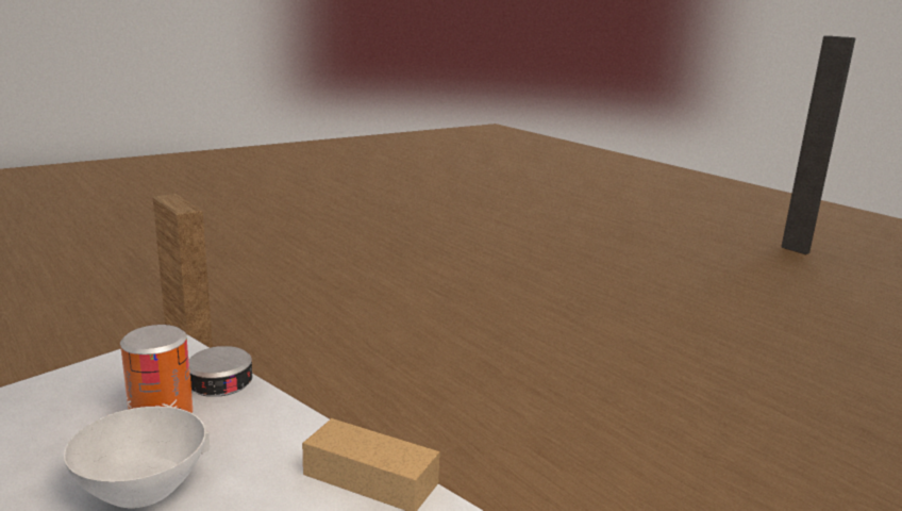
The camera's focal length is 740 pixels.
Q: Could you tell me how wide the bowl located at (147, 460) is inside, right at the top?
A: 5 inches
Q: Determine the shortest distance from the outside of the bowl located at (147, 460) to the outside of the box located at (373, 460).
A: 4 inches
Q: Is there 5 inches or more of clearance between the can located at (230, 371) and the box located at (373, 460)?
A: yes
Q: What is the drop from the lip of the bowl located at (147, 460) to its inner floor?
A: 2 inches
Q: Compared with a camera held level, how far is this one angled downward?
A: 19°
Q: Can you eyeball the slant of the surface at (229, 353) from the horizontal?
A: 0°
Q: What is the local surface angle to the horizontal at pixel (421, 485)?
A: 90°
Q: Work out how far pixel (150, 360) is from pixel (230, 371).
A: 5 inches
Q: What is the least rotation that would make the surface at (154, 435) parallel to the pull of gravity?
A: 32°
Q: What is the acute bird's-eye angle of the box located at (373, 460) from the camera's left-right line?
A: 25°
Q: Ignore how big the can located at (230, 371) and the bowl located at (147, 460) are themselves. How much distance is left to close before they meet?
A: 5 inches
